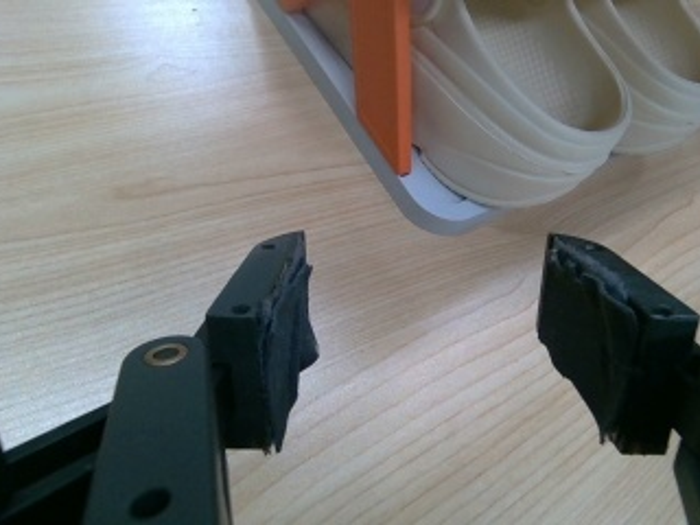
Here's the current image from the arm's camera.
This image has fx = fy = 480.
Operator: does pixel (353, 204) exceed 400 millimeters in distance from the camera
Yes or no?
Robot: no
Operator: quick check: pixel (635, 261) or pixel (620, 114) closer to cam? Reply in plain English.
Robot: Pixel (620, 114) is in front.
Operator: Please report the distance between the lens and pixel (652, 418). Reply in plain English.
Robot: It's about 73 millimeters away.
